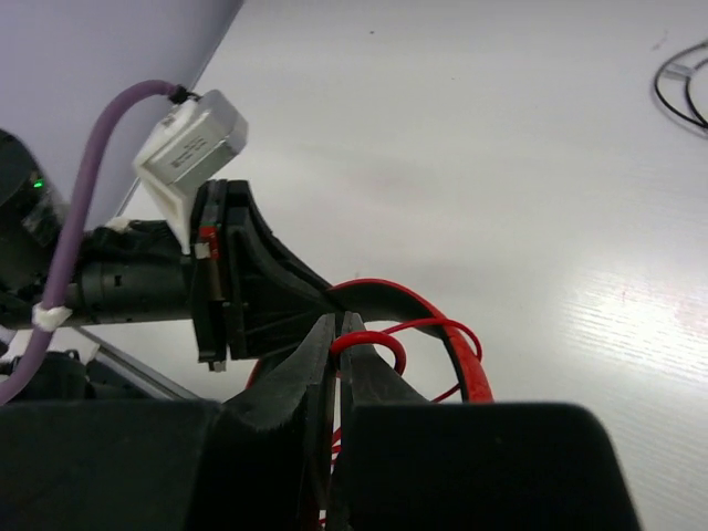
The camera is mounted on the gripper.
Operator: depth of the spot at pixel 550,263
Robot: about 15.7in
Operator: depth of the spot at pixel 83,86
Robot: about 25.2in
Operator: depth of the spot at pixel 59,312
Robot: about 7.5in
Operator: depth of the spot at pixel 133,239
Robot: about 9.7in
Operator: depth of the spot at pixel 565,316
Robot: about 14.8in
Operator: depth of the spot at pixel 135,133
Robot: about 28.1in
